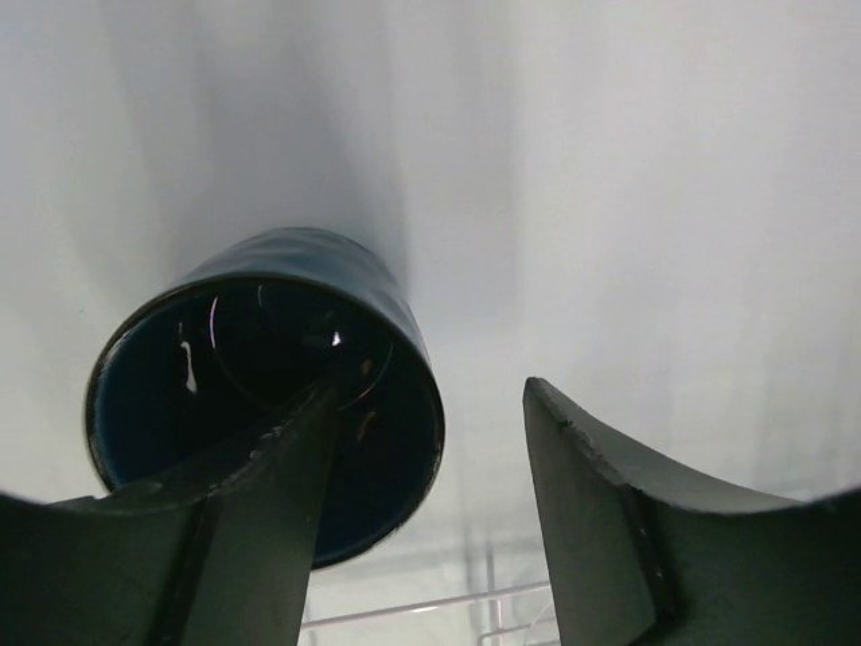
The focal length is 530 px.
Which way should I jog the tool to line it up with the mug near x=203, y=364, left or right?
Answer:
Left, as far as I can tell.
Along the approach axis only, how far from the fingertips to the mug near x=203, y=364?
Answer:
That'd be 1.0 inches.
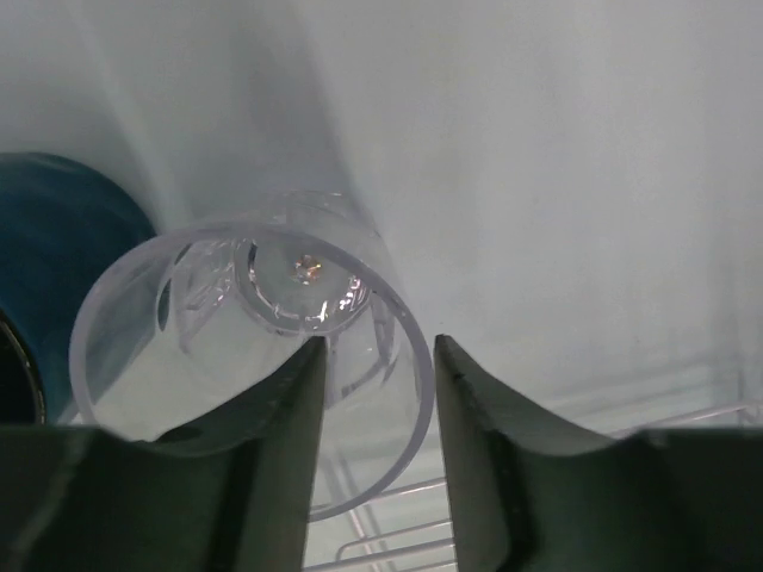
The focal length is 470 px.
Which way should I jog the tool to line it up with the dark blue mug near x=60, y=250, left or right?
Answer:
Left, as far as I can tell.
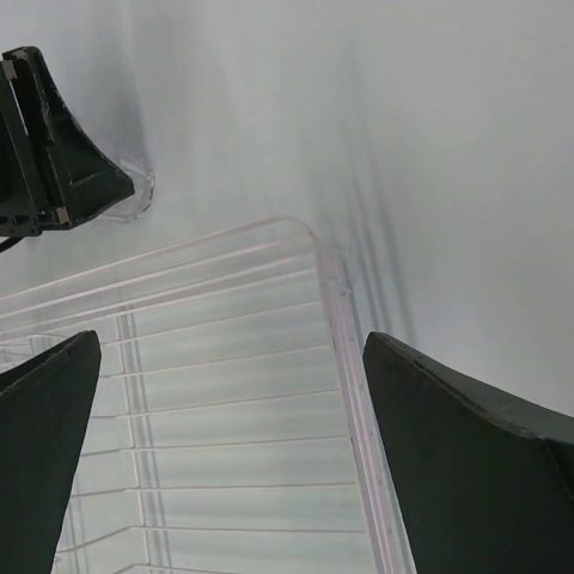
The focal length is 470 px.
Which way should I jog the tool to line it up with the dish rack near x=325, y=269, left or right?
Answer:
Right, as far as I can tell.
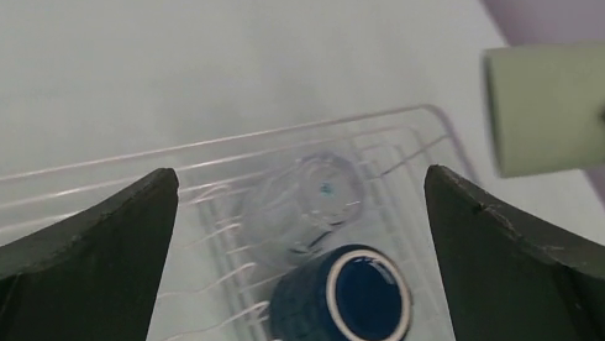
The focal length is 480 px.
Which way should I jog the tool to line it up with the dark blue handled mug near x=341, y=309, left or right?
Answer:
Right, as far as I can tell.
